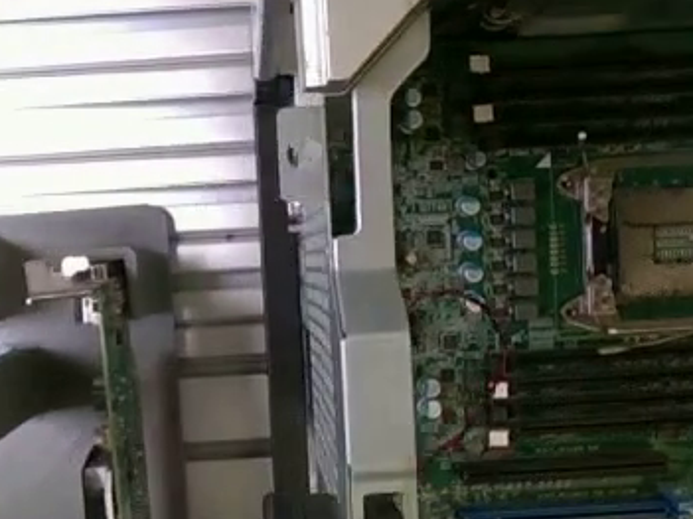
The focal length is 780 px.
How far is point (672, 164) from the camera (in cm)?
33.4
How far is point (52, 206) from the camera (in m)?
0.361
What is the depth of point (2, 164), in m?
0.360
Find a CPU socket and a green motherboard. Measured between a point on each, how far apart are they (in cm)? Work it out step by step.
CPU socket: pixel (674, 233), depth ≈ 33.4 cm
Green motherboard: pixel (634, 214), depth ≈ 33.3 cm
Difference across the image ≈ 2.0 cm
Depth difference = 33.4 - 33.3 = 0.1 cm
Total distance = √(difference across the image² + depth difference²) = √(2.0² + 0.1²) = 2.0 cm
